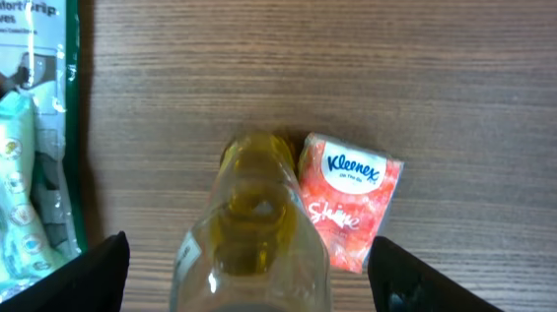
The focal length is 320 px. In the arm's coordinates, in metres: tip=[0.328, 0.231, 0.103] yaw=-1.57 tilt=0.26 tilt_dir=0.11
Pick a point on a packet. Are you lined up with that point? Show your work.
Packet: pixel (348, 177)
Going straight down, the gripper lands at: (253, 157)
Gap right in the image: about 0.052 m
Gap up in the image: about -0.003 m
Image right, in the arm's axes = (cos(yaw), sin(yaw)) = (cos(-1.57), sin(-1.57)) = (0.001, -1.000)
Image up, in the arm's axes = (-sin(yaw), cos(yaw)) = (1.000, 0.001)
Move = gap right * image right + gap up * image up = 0.052 * (0.001, -1.000) + (-0.003) * (1.000, 0.001) = (-0.003, -0.052) m
Target = tip + move = (0.328, 0.231) + (-0.003, -0.052) = (0.325, 0.179) m
Length of the move = sqrt((-0.003)^2 + (-0.052)^2) = 0.052 m
Lined up (within 0.02 m)? 0.052 >= 0.02, so no
